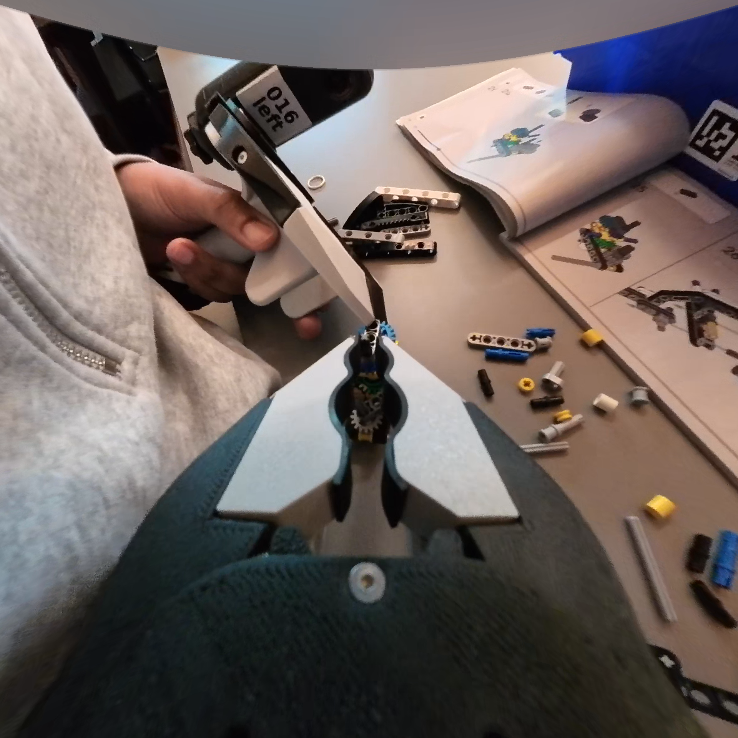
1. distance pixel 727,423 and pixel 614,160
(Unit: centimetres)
About 16.8 centimetres.
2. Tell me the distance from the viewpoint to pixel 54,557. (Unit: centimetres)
I'd estimate 7.6 centimetres.
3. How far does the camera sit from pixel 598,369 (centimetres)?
Pixel 598,369 sits about 17.7 centimetres away.
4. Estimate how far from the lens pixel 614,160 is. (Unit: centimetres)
That's 19.9 centimetres.
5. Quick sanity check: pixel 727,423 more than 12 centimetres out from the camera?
Yes.
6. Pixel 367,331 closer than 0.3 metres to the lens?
Yes.
